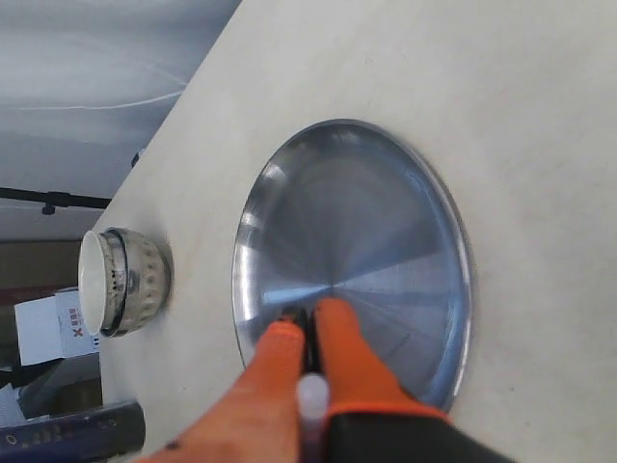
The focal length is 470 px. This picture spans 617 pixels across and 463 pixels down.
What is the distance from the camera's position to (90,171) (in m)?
1.217

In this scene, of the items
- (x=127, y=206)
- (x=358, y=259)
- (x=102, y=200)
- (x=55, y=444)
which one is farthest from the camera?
(x=102, y=200)

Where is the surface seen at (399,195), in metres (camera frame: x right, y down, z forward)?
(0.064, -0.011, 0.328)

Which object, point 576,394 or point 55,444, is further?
point 55,444

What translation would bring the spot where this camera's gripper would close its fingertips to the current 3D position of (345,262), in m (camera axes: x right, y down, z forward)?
(0.029, 0.006, 0.249)

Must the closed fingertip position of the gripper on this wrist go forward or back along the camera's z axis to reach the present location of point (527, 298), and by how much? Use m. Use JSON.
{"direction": "forward", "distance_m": 0.141}

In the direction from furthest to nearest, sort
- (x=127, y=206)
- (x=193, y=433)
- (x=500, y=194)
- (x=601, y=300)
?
(x=127, y=206) > (x=500, y=194) > (x=601, y=300) > (x=193, y=433)

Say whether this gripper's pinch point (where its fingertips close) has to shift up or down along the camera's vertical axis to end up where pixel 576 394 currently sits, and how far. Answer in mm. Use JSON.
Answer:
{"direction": "down", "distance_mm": 57}

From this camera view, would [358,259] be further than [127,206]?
No

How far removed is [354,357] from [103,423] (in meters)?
0.646

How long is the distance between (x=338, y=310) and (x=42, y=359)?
4.828 feet

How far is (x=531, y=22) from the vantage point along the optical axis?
0.882 feet

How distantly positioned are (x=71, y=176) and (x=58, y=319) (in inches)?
18.98

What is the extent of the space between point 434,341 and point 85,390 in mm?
1579

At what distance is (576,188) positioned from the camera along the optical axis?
24.5cm

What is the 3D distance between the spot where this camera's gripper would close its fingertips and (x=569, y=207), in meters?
0.189

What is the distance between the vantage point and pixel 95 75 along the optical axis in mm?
677

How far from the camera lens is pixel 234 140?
0.515 meters

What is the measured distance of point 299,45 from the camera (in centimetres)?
43.4

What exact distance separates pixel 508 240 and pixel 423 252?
5.6cm

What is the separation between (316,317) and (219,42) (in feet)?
1.668

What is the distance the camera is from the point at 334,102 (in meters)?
0.393

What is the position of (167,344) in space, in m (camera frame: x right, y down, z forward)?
(-0.180, 0.171, 0.615)

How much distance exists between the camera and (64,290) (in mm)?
1487

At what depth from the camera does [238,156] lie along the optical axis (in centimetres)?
50.8

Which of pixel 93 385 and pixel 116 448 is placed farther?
pixel 93 385

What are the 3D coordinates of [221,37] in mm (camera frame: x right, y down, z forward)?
(-98, -201, 550)
